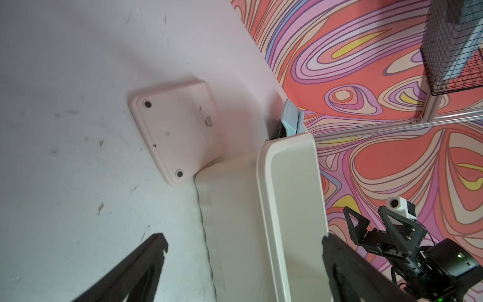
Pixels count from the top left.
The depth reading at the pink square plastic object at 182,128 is 0.258 meters.
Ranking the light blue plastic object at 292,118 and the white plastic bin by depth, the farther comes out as the light blue plastic object.
